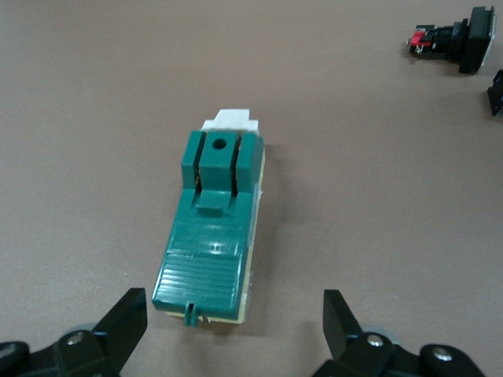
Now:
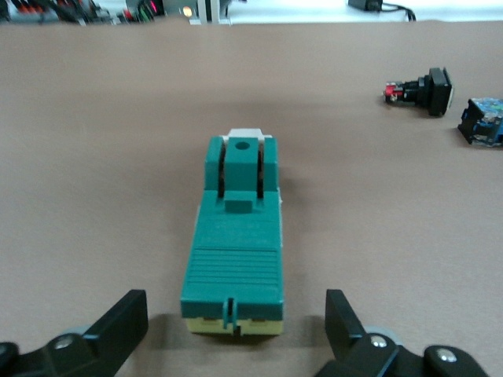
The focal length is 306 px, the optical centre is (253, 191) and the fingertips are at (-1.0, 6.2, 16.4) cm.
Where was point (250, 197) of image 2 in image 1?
[223, 199]
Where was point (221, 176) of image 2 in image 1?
[197, 177]
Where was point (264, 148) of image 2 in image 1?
[240, 148]
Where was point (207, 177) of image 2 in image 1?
[184, 177]
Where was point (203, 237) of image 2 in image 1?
[176, 241]
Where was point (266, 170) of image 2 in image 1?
[239, 174]
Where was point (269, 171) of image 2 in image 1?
[241, 175]
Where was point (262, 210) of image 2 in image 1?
[233, 214]
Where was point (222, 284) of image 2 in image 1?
[186, 289]
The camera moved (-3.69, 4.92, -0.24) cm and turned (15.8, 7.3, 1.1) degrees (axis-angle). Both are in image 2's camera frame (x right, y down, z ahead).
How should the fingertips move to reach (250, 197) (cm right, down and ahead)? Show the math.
In image 1: (223, 199)
Lens distortion: small
Corrected for the turn = (223, 199) rotated by (-15.8, -7.3, -1.1) degrees = (181, 289)
Parallax in y = 289 − 197 = 92 px
Pixels from centre = 289 − 191 = 98 px
Depth = (focal length × move down − pixels from centre × move ahead) / parallax = (306 × 4.92 − 98 × (-0.24)) / 92 = (1505.52 − (-23.52)) / 92 = 1529.04 / 92 = 16.6 cm
Right of the camera = (x − centre x) × depth / focal length = (250 − 253) × 16.6 / 306 = -0.2 cm
Down from the camera = (y − centre y) × depth / focal length = (197 − 191) × 16.6 / 306 = 0.3 cm
From the fingertips = (right, down, depth) − fingertips = (-0.2, 0.3, 16.6) − (-1.0, 6.2, 16.4) = (0.8, -5.9, 0.2) cm
Would the fingertips close on that exact spot? no
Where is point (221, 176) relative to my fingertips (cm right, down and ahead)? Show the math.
In image 1: (197, 177)
Lens distortion: small
Corrected for the turn = (197, 177) rotated by (-15.8, -7.3, -1.1) degrees = (154, 265)
Parallax in y = 265 − 176 = 89 px
Pixels from centre = 265 − 191 = 74 px
Depth = (focal length × move down − pixels from centre × move ahead) / parallax = (306 × 4.92 − 74 × (-0.24)) / 89 = (1505.52 − (-17.76)) / 89 = 1523.28 / 89 = 17.1 cm
Right of the camera = (x − centre x) × depth / focal length = (221 − 253) × 17.1 / 306 = -1.8 cm
Down from the camera = (y − centre y) × depth / focal length = (176 − 191) × 17.1 / 306 = -0.8 cm
From the fingertips = (right, down, depth) − fingertips = (-1.8, -0.8, 17.1) − (-1.0, 6.2, 16.4) = (-0.8, -7.0, 0.7) cm
Would the fingertips close on that exact spot? no
